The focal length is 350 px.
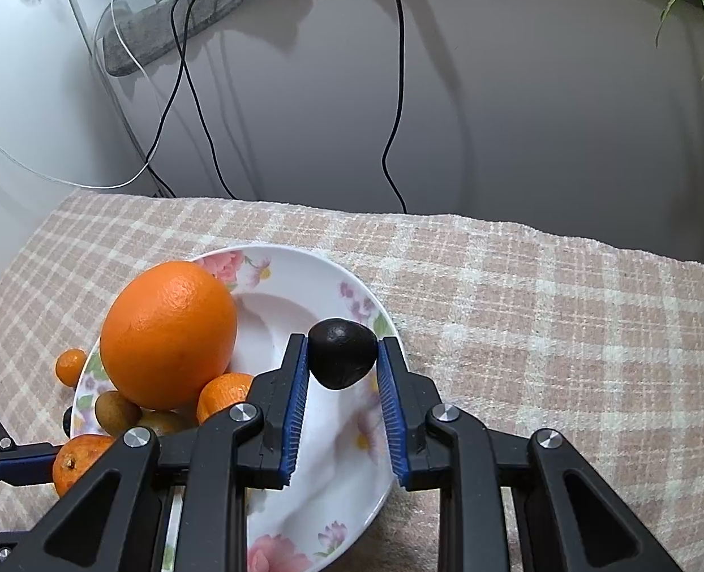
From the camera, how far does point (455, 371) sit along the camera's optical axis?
163mm

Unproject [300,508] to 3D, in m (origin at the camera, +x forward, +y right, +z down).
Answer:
(0.118, -0.020, 0.090)

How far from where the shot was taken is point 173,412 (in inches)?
5.66

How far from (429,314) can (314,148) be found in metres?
0.293

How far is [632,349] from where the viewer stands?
0.475 feet

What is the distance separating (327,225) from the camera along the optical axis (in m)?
0.243

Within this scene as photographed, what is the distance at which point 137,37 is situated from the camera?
1.016ft

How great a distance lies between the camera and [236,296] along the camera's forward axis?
0.190 m

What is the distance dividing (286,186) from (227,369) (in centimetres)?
34.9

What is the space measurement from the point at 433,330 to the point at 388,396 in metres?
0.088

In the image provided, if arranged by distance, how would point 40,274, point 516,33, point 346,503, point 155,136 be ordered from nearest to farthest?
point 346,503 → point 516,33 → point 40,274 → point 155,136

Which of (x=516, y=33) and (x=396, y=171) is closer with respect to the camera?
(x=516, y=33)

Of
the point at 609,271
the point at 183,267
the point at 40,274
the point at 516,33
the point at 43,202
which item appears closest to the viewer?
the point at 183,267

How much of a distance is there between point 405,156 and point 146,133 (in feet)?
1.435

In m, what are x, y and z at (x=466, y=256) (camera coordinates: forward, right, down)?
(0.206, 0.070, -0.018)

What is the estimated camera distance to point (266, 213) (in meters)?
0.264

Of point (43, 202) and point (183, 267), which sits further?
point (43, 202)

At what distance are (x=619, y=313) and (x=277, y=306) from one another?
198 millimetres

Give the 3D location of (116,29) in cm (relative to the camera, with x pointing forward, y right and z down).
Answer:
(30.1, -32.9, -35.1)

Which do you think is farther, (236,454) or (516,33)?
(516,33)

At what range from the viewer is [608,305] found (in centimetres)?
16.4

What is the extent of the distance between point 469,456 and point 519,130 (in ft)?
1.059

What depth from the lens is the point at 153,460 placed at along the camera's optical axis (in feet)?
0.202
